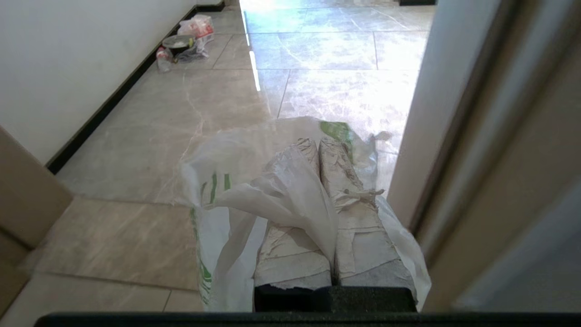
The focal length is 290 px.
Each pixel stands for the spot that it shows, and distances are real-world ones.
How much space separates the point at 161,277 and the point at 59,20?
101.2 centimetres

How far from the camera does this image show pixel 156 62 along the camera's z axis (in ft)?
5.22

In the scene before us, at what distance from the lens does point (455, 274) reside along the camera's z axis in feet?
1.47

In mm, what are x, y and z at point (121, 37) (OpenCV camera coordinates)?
(-796, -594, 1359)

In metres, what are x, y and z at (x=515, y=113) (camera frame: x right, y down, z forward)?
(0.192, -0.044, 0.245)

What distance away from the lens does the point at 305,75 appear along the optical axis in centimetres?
137.7

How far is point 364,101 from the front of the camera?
1.20m

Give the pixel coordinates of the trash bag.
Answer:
(281, 190)

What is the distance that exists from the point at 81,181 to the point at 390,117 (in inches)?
45.63

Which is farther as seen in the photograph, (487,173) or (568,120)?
(487,173)

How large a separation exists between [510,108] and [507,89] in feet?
0.06

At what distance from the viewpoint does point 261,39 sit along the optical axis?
5.521 ft

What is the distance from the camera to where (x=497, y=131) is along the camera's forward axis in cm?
26.7

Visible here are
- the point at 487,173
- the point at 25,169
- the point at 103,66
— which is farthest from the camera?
the point at 103,66

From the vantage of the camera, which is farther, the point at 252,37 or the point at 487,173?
the point at 252,37

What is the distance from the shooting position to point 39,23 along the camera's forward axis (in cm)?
99.4

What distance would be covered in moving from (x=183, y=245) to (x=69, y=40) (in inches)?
36.63

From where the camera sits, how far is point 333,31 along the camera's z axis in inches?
66.17
